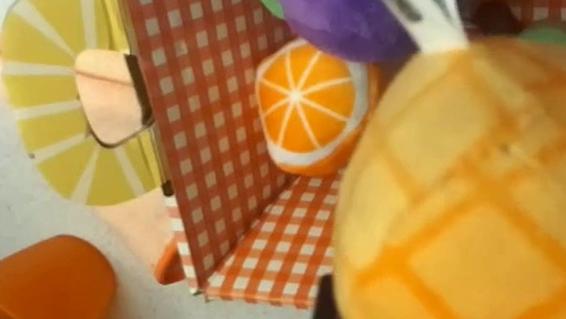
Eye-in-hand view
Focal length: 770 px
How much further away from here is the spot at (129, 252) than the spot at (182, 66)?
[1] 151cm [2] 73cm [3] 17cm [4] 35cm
3
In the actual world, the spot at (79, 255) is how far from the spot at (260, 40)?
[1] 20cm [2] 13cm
1
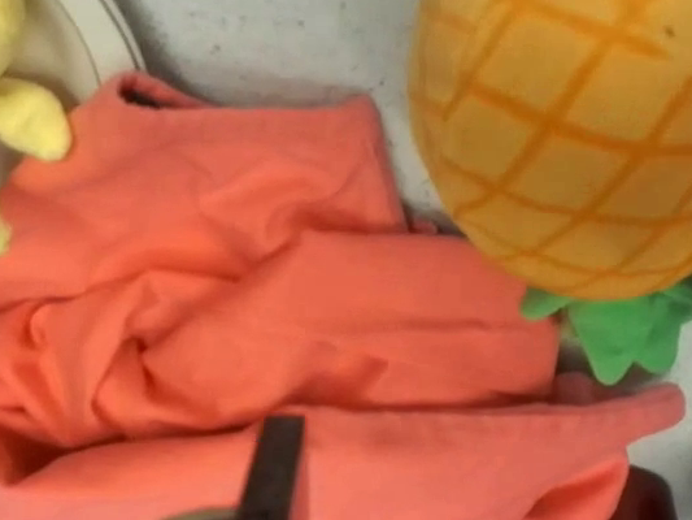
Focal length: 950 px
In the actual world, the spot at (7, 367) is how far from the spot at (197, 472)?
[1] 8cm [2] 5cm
1
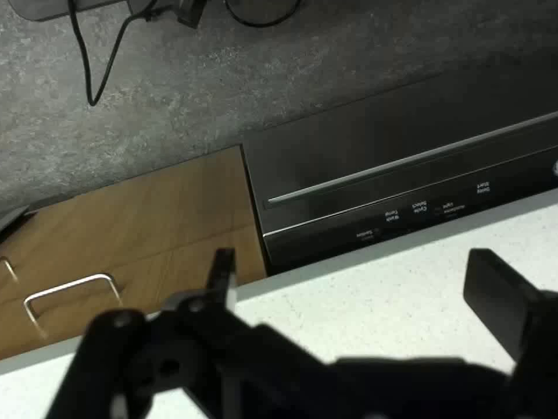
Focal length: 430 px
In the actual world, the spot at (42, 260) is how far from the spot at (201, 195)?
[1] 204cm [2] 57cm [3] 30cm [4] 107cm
3
